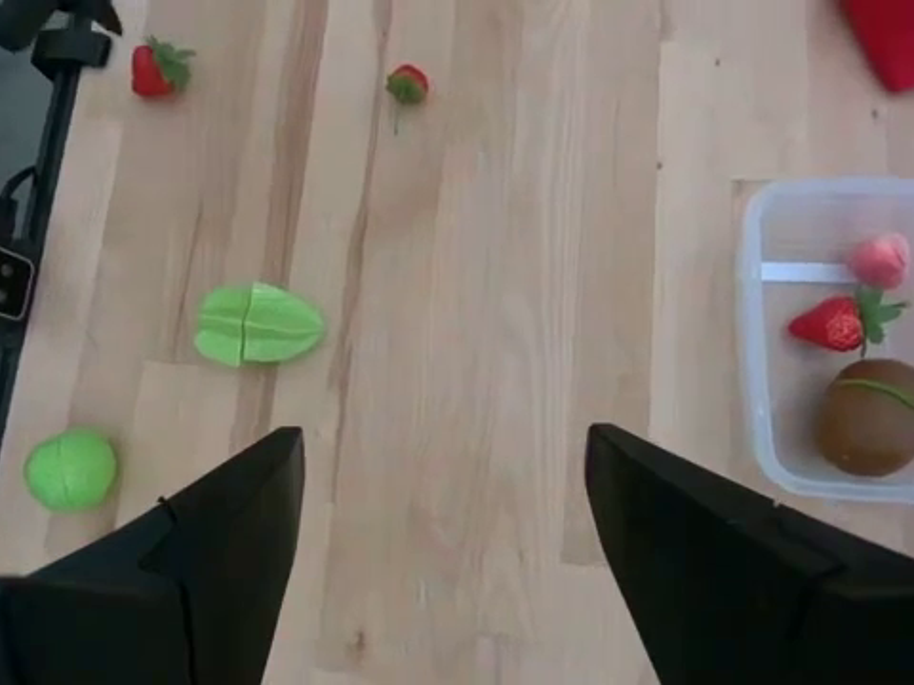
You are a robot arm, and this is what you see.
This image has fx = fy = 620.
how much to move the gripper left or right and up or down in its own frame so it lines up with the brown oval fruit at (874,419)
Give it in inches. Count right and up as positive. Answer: (9.6, -3.6)
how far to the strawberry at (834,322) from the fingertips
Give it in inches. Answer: 13.4
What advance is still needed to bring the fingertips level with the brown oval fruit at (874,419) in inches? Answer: 7.4
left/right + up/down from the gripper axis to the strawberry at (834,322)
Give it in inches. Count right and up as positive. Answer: (9.6, -2.1)
